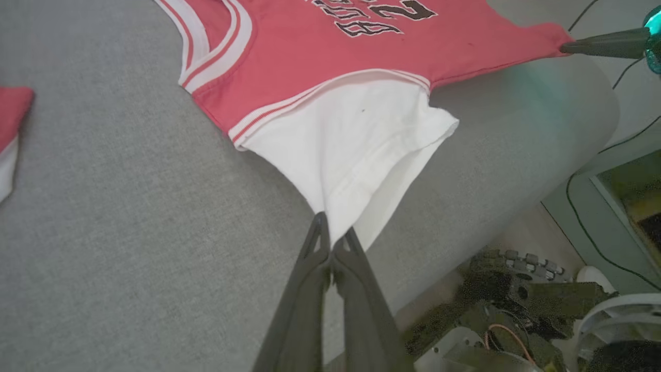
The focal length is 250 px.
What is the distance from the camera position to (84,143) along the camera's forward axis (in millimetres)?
170

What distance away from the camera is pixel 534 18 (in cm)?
44.8

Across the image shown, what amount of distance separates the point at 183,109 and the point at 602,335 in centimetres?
42.9

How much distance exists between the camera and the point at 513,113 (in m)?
0.320

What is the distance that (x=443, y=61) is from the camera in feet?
0.795

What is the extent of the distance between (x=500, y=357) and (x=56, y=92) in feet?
1.803

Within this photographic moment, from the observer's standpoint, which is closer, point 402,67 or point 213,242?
point 213,242

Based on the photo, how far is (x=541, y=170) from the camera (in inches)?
12.65

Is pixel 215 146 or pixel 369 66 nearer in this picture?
pixel 215 146

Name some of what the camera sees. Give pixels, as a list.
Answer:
- white sleeve [356, 144]

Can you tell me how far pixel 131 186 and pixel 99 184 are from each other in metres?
0.020

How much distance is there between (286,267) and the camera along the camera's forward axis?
0.618 ft

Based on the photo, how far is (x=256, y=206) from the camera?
7.53 inches

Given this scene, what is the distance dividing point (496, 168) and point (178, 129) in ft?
1.057

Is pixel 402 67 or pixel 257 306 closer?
pixel 257 306

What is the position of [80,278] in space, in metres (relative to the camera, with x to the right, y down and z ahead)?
(-0.155, 0.050, 0.149)

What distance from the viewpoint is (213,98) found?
0.202 meters

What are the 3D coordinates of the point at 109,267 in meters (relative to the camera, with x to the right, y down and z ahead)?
(-0.140, 0.045, 0.155)
